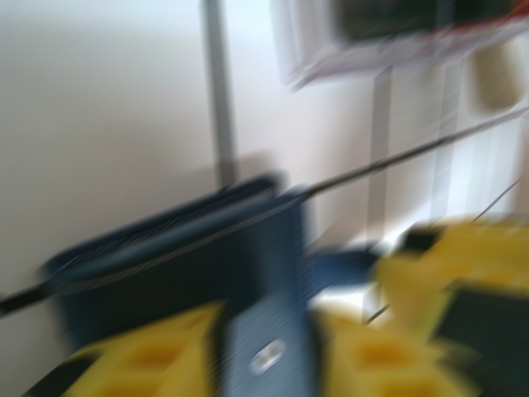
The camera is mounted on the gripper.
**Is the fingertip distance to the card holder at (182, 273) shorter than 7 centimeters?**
Yes

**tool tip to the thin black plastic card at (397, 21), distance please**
About 10.5 centimeters

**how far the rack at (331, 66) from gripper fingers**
About 9.3 centimeters

